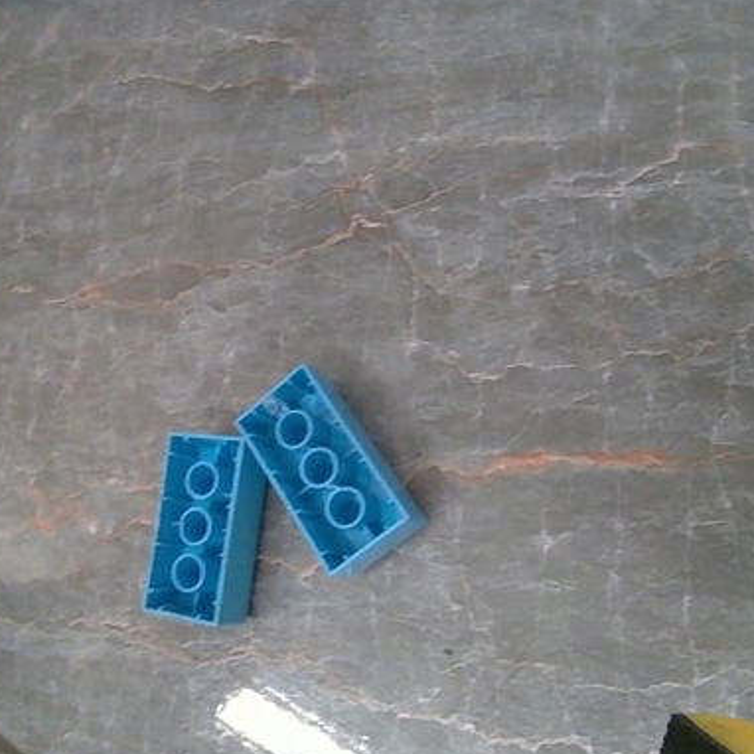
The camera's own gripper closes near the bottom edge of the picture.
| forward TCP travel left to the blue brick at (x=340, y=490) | 145mm |
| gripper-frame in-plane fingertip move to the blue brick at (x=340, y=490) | 14mm right, 42mm down |
